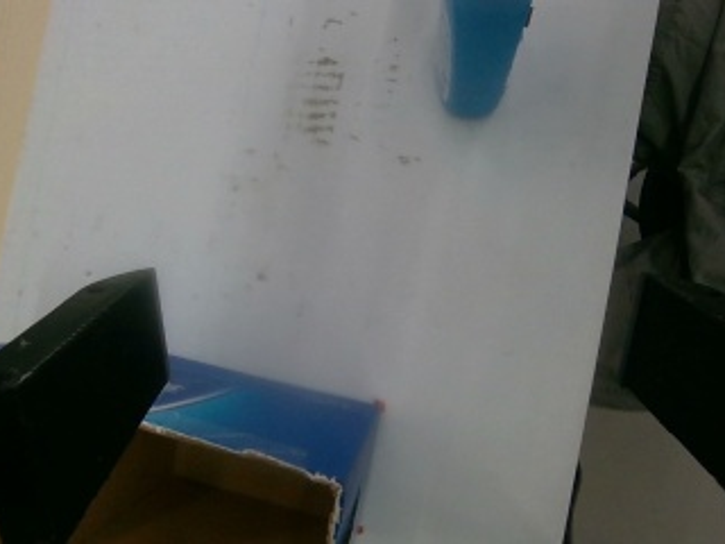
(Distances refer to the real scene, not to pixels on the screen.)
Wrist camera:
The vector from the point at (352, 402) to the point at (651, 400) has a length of 29 centimetres.
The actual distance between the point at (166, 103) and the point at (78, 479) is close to 40 centimetres.
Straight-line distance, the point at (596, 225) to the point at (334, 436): 24 centimetres.
